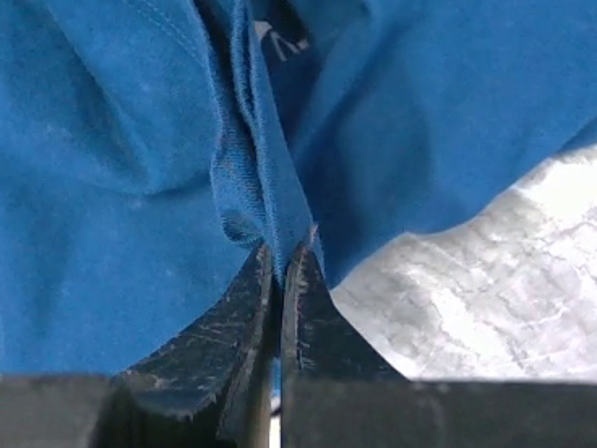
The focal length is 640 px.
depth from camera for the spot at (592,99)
16.9 cm
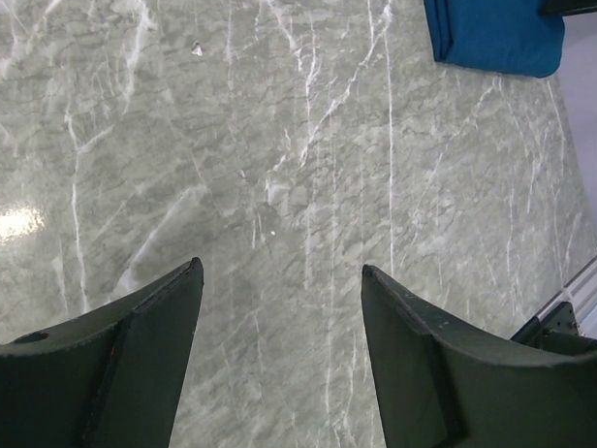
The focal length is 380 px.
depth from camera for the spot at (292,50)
34.8 cm
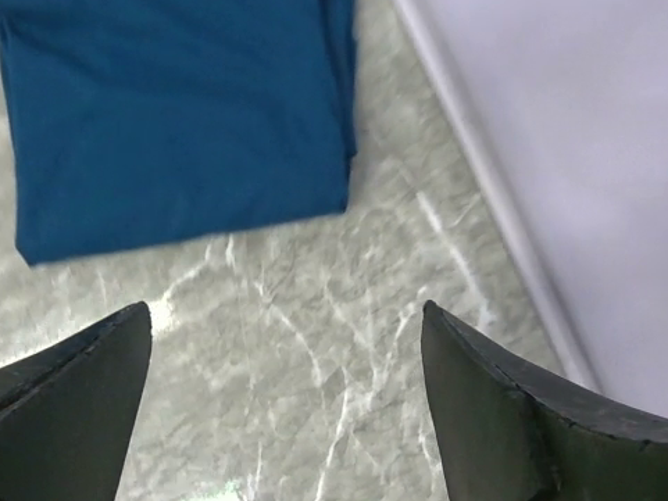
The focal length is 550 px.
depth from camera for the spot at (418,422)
37.6 cm
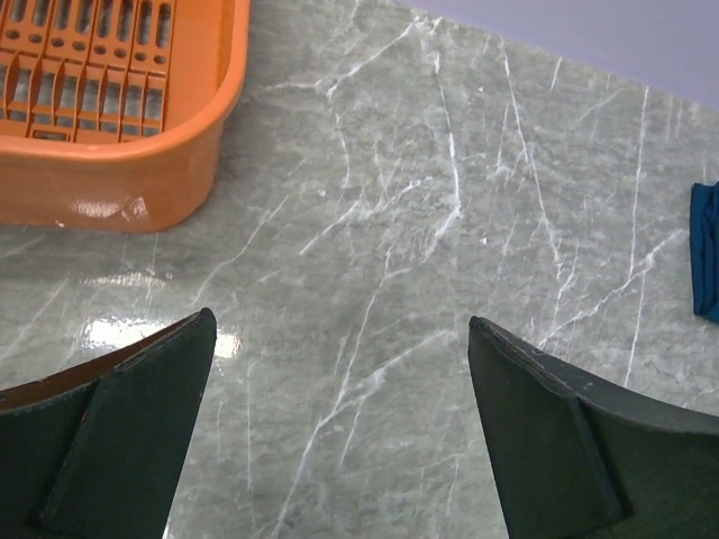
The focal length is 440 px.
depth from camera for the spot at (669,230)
55.5 cm
